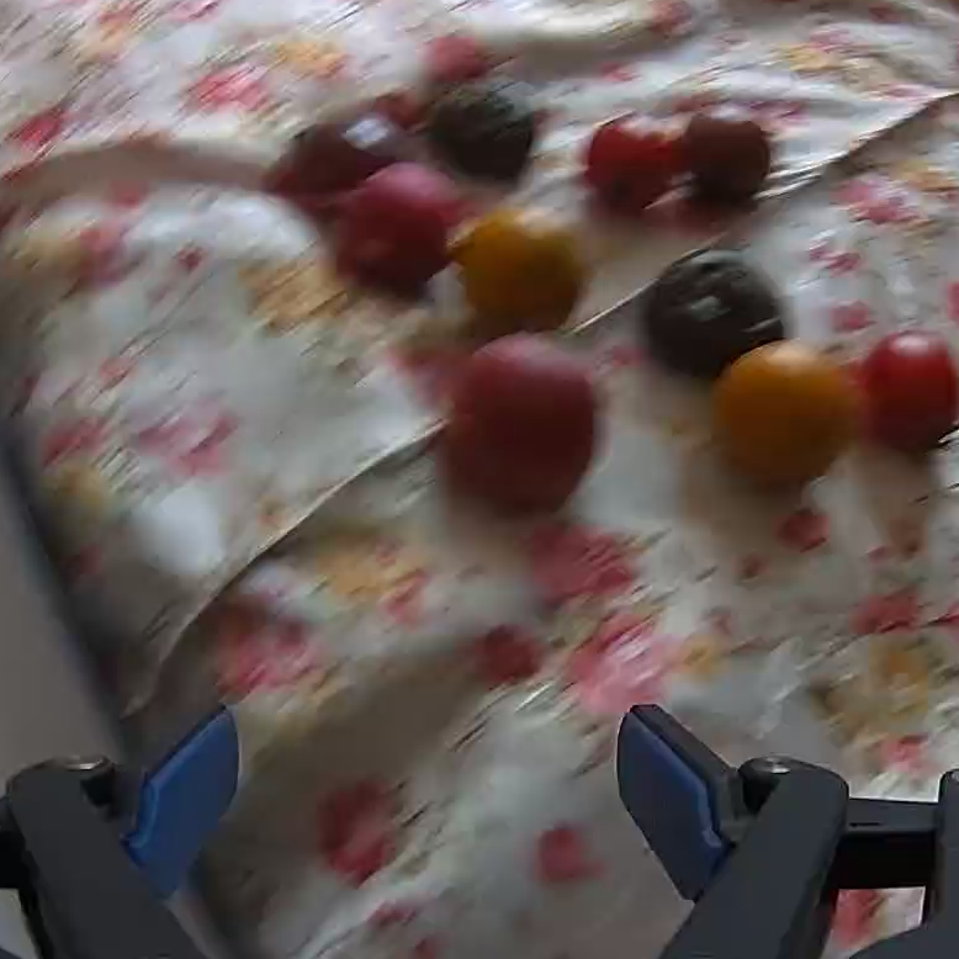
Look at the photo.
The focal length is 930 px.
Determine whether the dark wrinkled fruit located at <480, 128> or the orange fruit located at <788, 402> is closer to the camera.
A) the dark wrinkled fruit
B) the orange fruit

B

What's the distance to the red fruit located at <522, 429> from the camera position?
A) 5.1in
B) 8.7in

B

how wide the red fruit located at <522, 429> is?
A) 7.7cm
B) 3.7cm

B

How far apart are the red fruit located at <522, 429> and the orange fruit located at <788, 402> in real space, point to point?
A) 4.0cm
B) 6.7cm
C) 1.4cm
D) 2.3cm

B

